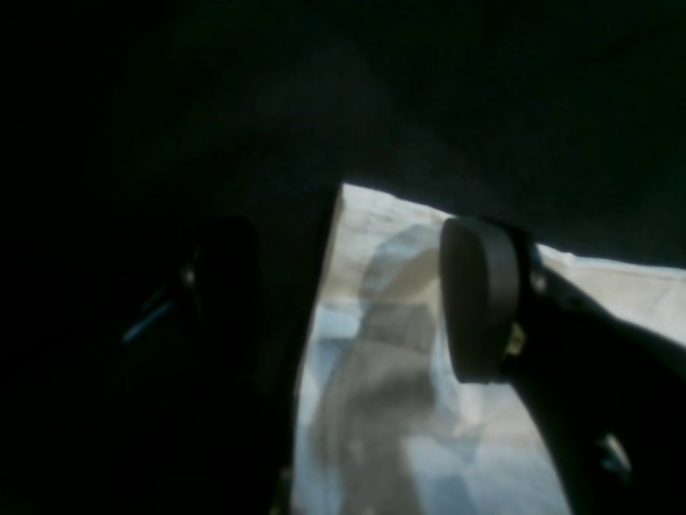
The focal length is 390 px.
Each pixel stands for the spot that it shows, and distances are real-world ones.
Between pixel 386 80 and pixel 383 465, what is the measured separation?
12.6cm

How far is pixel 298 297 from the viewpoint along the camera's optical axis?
125 mm

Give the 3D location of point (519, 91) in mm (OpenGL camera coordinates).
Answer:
(59, 55, -128)

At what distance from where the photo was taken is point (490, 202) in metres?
0.128

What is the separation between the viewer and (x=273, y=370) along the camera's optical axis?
4.85 inches

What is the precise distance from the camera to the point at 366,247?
0.126 metres

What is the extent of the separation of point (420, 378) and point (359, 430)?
0.026 meters

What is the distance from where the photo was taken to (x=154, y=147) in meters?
0.121

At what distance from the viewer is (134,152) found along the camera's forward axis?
12.1 cm

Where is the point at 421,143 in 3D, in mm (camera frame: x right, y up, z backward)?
(26, 37, -127)

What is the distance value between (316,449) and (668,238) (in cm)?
14.2

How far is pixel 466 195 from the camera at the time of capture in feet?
0.420

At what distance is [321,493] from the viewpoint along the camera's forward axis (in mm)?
123

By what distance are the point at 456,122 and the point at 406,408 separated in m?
0.095

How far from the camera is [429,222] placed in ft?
0.416

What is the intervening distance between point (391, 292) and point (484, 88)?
74mm

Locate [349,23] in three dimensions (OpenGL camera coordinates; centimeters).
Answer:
(0.2, 7.5, -12.4)

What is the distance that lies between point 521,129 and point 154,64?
11.9 cm
